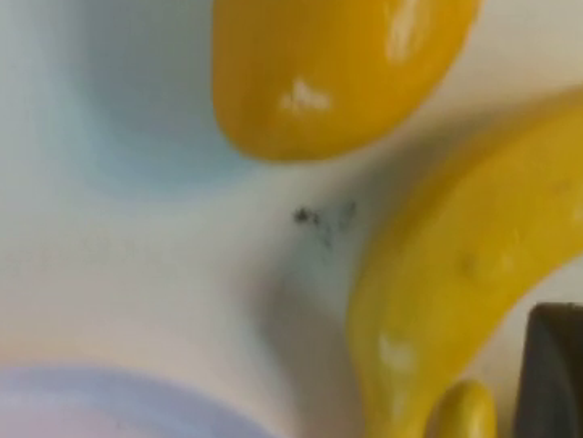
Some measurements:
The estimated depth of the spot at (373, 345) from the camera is 225 mm.
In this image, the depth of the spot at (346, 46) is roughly 189 mm.
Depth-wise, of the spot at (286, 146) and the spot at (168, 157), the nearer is the spot at (286, 146).
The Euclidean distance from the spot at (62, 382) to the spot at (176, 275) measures 37 mm.
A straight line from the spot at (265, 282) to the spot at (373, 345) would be 36 mm long.
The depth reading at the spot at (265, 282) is 247 mm.
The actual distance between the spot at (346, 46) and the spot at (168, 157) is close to 69 mm.
